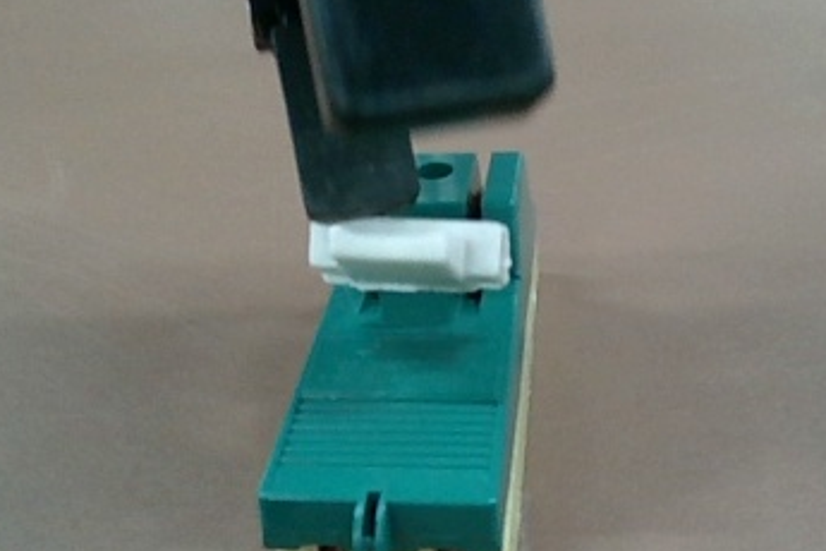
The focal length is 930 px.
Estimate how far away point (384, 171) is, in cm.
18.1
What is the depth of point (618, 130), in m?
0.345
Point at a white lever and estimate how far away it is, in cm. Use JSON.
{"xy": [408, 245], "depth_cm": 18.1}
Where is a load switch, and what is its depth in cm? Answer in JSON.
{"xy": [398, 434], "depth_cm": 17.4}
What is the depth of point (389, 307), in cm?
20.4
